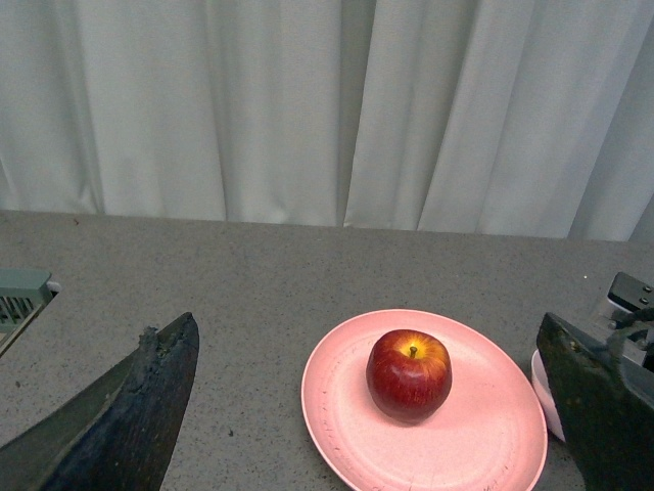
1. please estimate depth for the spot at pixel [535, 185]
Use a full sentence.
The spot at pixel [535, 185] is at a depth of 26.3 inches.
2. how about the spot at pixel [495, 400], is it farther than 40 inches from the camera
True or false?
False.
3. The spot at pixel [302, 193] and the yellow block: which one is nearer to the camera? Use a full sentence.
I don't see the yellow block anywhere in the frame.
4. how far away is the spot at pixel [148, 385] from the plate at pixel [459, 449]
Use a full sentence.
The straight-line distance between the plate at pixel [459, 449] and the spot at pixel [148, 385] is 14.5 inches.
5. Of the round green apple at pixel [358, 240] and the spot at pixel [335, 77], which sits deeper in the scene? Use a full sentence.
The camera can't see the round green apple from here.
